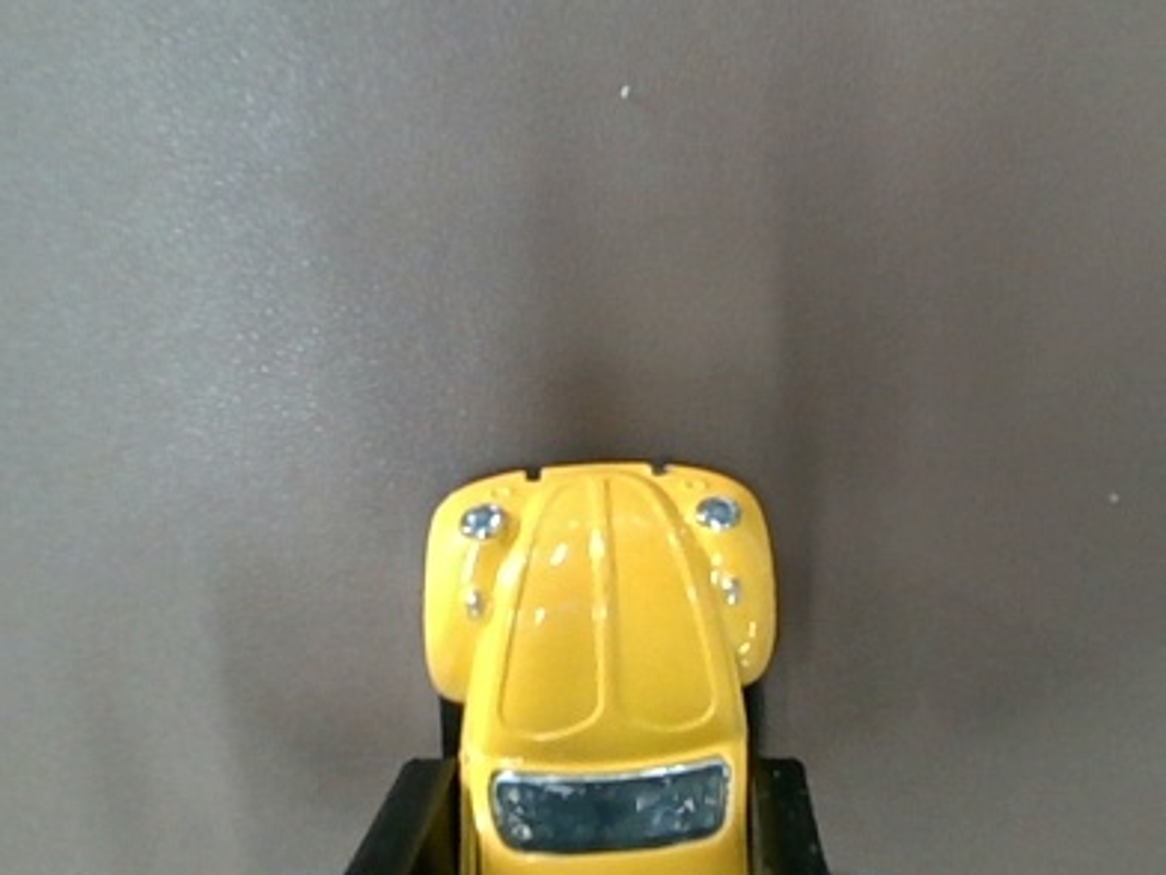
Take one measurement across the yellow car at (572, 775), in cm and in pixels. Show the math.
True span ≈ 3.4 cm
Edge pixels: (462, 775), (748, 775)
Span in pixels = 748 - 462 = 286 px
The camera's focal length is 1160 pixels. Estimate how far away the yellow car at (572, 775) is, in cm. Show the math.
Distance from the camera = focal length · true span / span in pixels = 1160 · 3.4 / 286 = 13.8 cm
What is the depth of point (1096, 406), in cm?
17.2
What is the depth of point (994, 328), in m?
0.169
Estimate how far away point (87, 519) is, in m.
0.159
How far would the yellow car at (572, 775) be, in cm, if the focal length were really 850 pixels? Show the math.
Distance from the camera = focal length · true span / span in pixels = 850 · 3.4 / 286 = 10.1 cm
